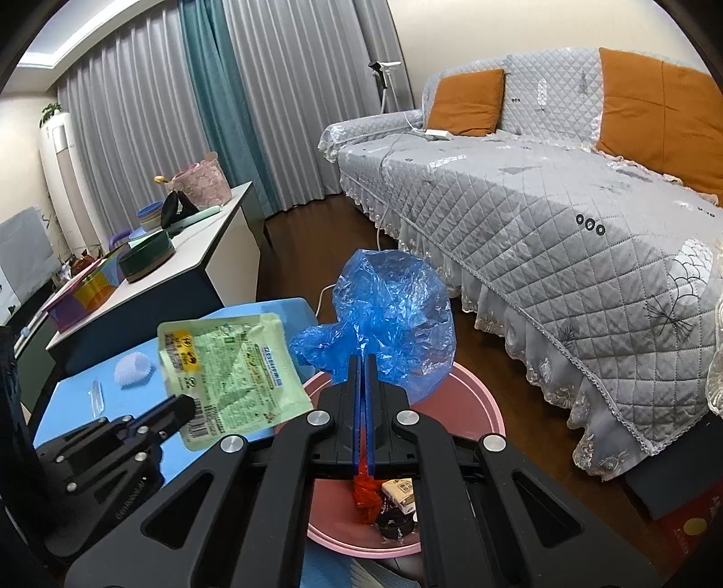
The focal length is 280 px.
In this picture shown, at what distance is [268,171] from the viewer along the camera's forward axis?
6.421ft

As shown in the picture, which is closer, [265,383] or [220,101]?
[265,383]

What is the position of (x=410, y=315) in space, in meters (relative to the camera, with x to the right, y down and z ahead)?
(0.027, 0.010, 0.149)

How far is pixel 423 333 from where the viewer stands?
0.478ft

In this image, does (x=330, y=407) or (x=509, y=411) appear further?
(x=509, y=411)

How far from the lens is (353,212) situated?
1737 mm

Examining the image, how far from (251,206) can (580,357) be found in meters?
1.291

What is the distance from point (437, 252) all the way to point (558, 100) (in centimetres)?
83.2

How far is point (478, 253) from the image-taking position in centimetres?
54.4

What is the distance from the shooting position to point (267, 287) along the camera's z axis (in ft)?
3.903

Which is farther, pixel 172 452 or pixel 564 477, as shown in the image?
pixel 564 477

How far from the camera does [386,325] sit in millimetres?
144

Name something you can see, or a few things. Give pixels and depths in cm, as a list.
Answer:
- pink bin (479, 407): 27.1 cm
- crumpled blue plastic bag (393, 317): 14.7 cm

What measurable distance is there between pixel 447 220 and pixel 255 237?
0.772m

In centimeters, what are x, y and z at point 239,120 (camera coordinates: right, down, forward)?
(-92.5, -133.9, 164.3)

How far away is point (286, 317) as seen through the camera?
47.8 centimetres

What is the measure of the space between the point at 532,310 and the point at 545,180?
9.10 inches

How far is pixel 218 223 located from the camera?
25.00 inches
